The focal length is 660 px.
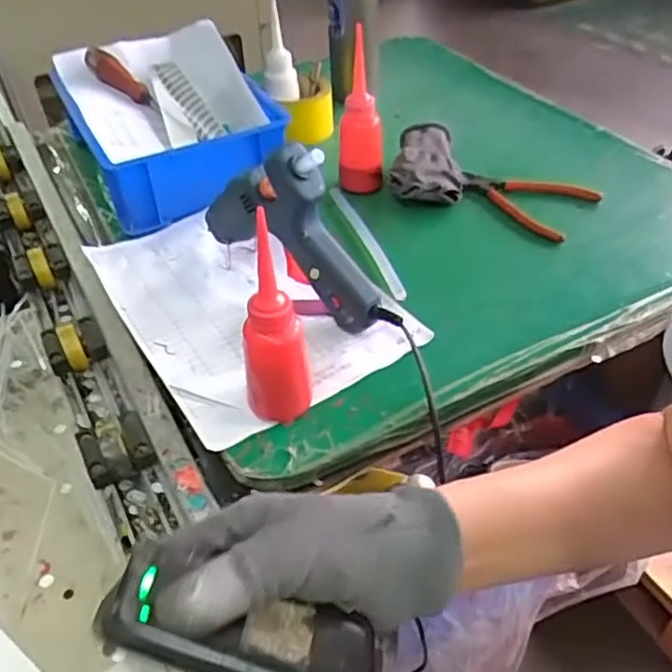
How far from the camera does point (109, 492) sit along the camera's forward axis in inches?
21.03

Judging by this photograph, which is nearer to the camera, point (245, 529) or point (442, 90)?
point (245, 529)

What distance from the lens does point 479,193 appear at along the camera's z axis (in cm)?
72.9

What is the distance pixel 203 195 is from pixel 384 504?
49.2 cm

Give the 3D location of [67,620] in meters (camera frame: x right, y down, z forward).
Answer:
(-0.198, 0.211, 0.488)

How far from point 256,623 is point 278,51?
27.25 inches

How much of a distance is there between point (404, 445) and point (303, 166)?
230 millimetres

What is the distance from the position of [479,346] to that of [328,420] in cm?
14.2

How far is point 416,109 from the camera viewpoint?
0.881 m

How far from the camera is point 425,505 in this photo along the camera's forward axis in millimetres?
306

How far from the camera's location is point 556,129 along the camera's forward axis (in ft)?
2.719

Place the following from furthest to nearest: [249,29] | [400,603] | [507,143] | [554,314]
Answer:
[249,29]
[507,143]
[554,314]
[400,603]

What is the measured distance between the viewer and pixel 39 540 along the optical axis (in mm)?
542

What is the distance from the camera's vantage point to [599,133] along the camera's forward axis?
31.54 inches

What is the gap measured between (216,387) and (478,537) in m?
0.269

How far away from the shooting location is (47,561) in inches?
20.80

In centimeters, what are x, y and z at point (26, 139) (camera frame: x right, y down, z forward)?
(-43.2, -27.4, 92.1)

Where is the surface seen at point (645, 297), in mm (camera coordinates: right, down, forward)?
(273, -34, 583)

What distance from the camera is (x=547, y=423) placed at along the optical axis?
0.981 metres

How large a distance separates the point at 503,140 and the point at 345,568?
2.249 ft

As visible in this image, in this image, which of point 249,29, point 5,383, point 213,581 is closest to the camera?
point 213,581

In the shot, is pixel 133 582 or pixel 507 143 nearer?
pixel 133 582

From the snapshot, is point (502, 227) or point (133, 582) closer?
point (133, 582)
